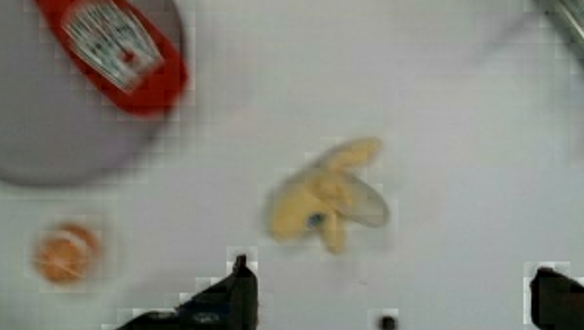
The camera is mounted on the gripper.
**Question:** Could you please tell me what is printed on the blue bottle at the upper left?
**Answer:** The bottle-like object at the upper left is actually red, with a pale label whose print is too blurry to read.

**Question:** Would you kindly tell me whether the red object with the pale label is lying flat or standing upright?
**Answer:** Lying flat

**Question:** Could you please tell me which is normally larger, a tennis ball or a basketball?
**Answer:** A basketball is normally much larger than a tennis ball.

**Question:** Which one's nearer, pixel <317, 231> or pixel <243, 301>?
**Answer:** Pretty sure it's pixel <243, 301>.

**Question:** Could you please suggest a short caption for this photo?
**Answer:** Small items on a white surface

